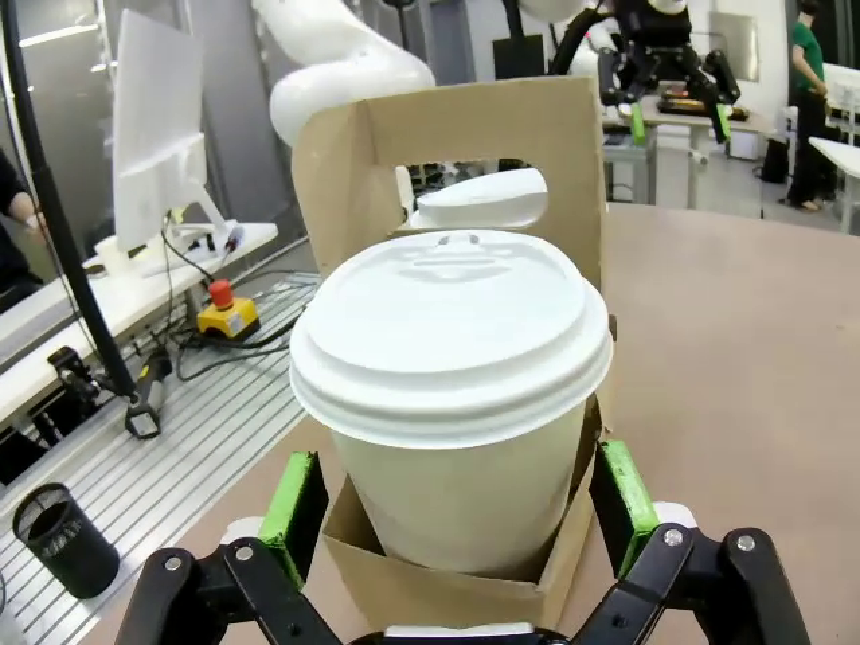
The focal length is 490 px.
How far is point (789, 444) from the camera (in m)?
0.26
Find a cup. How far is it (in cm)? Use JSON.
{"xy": [452, 352], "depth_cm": 10.2}
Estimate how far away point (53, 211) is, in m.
0.36
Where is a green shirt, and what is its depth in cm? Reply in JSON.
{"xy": [804, 39], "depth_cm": 241.3}
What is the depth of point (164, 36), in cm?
65.3
